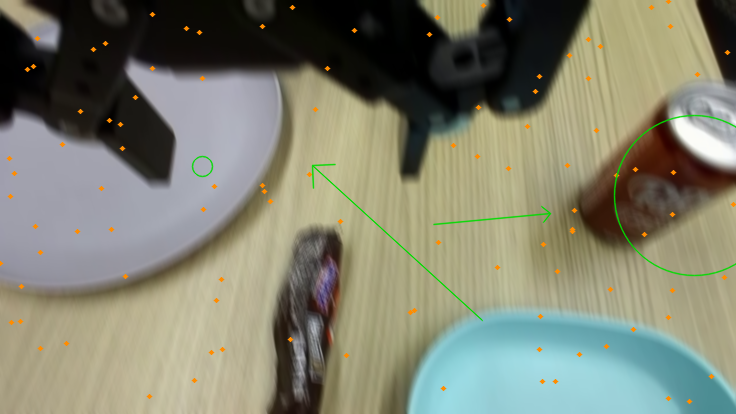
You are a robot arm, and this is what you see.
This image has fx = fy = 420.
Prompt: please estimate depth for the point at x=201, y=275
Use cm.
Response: 28.9 centimetres

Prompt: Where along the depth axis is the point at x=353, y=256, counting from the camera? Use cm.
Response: 29.4 centimetres

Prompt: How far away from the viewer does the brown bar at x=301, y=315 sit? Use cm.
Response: 25.0 centimetres

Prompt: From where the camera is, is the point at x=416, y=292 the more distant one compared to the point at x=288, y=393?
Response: yes

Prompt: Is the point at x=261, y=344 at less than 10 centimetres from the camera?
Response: no

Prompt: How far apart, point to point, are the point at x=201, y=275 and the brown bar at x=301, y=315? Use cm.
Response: 8.6 centimetres

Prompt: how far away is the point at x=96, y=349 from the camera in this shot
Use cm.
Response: 26.9 centimetres

